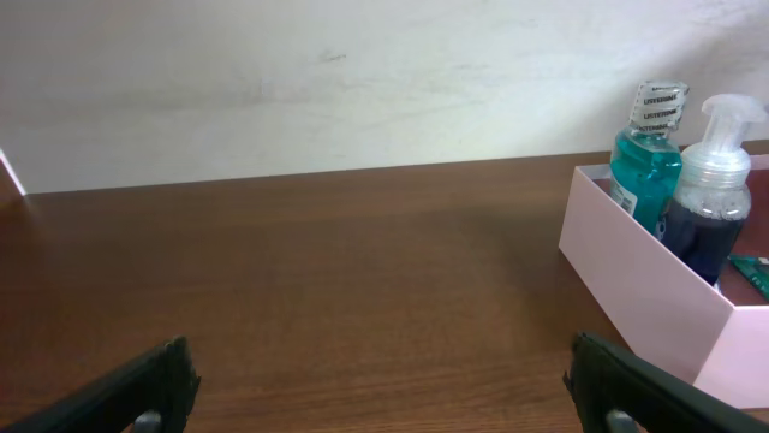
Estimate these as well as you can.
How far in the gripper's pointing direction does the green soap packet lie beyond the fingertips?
0.236 metres
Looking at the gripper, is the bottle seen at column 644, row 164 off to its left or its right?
Right
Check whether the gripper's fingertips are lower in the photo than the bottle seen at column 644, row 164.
Yes
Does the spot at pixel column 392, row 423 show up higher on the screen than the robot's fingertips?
No
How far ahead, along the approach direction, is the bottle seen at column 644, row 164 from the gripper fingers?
0.212 metres
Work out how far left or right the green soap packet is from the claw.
0.341 metres to the right
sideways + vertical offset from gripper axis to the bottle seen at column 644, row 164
0.197 metres to the right, 0.021 metres down
